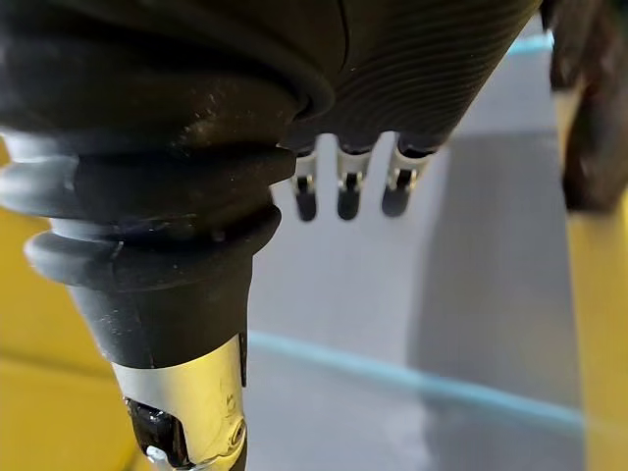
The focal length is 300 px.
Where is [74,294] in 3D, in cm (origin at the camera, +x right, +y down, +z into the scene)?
(-5.2, 1.0, 6.6)

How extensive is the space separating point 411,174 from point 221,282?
0.107m

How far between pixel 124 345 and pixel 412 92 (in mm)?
92

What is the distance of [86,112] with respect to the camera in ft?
0.138

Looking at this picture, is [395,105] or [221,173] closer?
[221,173]

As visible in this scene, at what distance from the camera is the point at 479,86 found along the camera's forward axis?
0.237 ft

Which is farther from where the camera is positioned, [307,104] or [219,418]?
[219,418]

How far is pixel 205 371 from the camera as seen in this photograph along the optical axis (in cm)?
7.9

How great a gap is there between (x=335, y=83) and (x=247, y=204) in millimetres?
35

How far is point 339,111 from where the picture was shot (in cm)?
8.3

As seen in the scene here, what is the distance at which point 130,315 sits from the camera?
2.62 inches

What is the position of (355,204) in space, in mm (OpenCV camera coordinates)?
(29, -27, 189)

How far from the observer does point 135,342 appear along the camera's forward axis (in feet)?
0.231

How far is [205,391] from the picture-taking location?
0.267ft

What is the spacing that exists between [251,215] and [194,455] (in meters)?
0.073

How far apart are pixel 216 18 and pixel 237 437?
0.108 m

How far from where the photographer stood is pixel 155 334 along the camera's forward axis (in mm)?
69

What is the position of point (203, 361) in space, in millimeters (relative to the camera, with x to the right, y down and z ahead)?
(-28, 30, 77)

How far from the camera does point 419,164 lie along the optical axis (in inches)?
5.13

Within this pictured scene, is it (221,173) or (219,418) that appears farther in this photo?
(219,418)

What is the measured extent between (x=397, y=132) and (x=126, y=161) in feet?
0.258
